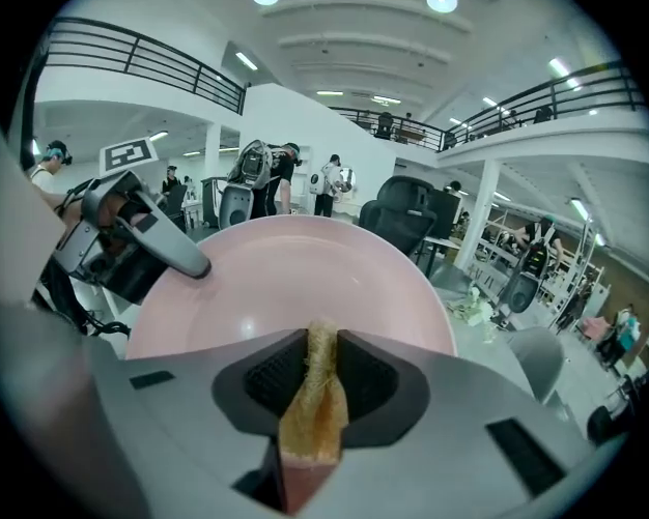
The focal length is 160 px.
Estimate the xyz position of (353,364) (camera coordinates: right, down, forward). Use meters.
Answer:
(0.018, 0.065, 0.086)

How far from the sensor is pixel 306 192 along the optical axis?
10.510 feet

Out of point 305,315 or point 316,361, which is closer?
point 316,361

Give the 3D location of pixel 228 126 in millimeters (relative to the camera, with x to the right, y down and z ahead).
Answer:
(-2254, -3093, 2592)

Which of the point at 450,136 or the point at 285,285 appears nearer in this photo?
the point at 285,285

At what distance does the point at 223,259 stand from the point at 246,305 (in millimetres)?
54

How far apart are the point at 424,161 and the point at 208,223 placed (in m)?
5.842

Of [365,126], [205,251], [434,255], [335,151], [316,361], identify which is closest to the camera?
[316,361]

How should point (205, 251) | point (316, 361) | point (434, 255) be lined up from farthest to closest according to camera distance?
point (434, 255) > point (205, 251) > point (316, 361)

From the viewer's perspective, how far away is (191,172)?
3.136 meters

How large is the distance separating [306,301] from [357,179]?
341.7 cm

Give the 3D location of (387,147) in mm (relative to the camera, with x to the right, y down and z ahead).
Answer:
(1315, -2327, 2683)

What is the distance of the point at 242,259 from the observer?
15.5 centimetres

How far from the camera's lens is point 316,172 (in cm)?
301.6

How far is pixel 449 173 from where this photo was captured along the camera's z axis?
3.791 m

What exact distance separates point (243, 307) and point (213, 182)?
364.2cm

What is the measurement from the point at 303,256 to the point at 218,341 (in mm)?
123

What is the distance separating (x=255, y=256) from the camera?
158 mm

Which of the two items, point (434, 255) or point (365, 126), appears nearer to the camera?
point (434, 255)

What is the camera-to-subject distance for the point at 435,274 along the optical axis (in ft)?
7.678

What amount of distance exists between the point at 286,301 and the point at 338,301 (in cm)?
5.1

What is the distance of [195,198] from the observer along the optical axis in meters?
2.896

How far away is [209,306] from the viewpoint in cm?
13.4
